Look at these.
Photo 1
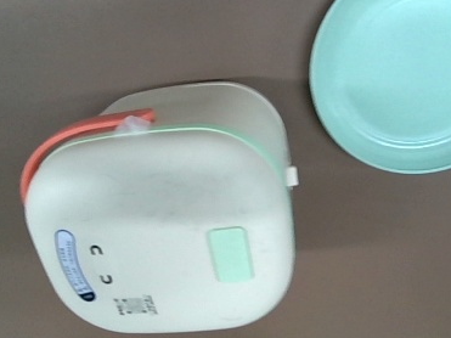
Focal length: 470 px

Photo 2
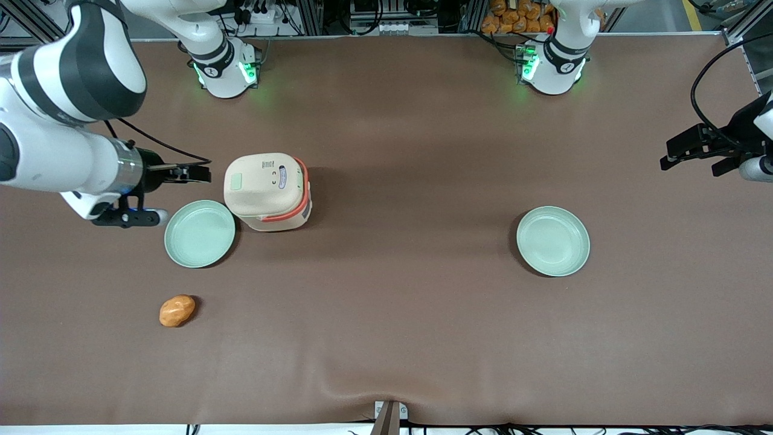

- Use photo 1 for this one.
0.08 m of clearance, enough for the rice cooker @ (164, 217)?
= No.
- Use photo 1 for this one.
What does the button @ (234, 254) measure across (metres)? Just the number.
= 0.026
